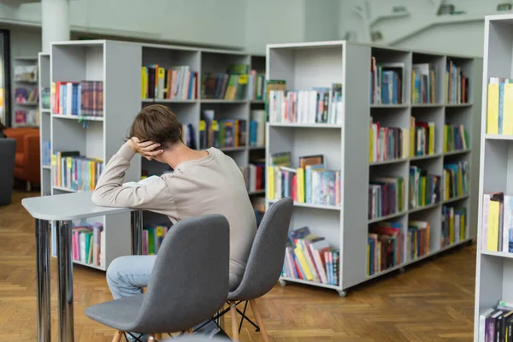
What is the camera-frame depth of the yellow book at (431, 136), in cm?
634.8
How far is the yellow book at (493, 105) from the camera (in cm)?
338.7
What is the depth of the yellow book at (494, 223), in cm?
340.4
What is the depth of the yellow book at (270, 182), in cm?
545.7
